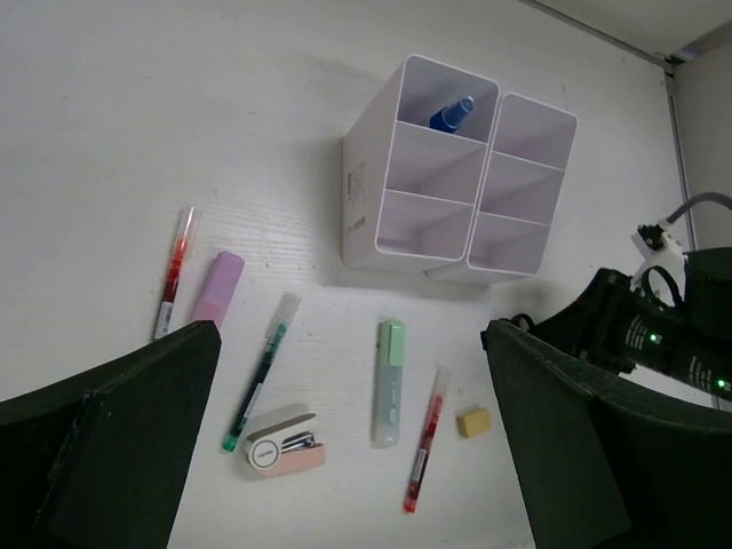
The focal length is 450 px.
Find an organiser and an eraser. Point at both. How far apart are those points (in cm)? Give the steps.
Organiser: at (413, 176), depth ≈ 45.1 cm
Eraser: at (474, 422), depth ≈ 45.9 cm
Gap in the image plane ≈ 25.9 cm
Depth gap = 45.9 - 45.1 = 0.8 cm
Distance = √(gap in the image plane² + depth gap²) = √(25.9² + 0.8²) = 25.9 cm
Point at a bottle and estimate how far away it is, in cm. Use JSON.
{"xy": [446, 120], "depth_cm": 37.9}
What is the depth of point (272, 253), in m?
0.408
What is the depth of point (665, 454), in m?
0.061
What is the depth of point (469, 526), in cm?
44.9
